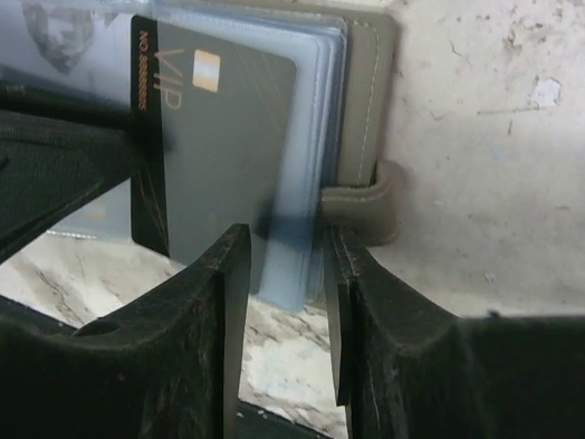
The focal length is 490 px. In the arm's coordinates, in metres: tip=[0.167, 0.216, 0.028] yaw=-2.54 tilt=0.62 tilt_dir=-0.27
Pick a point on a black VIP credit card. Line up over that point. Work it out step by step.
Black VIP credit card: at (210, 86)
Going straight down, the gripper lands at: (292, 229)
Gap right in the image ≈ -0.025 m
Gap up in the image ≈ 0.043 m
Image right, in the arm's axes = (cos(yaw), sin(yaw)) = (cos(-2.54), sin(-2.54)) = (-0.824, -0.566)
Image up, in the arm's axes = (-sin(yaw), cos(yaw)) = (0.566, -0.824)
Move = gap right × image right + gap up × image up = -0.025 × (-0.824, -0.566) + 0.043 × (0.566, -0.824) = (0.045, -0.021) m
New position = tip + move = (0.167, 0.216) + (0.045, -0.021) = (0.212, 0.195) m
Length of the move = √(0.045² + (-0.021)²) = 0.050 m
Lined up to begin with (within 0.02 m)? 0.050 ≥ 0.02, so no
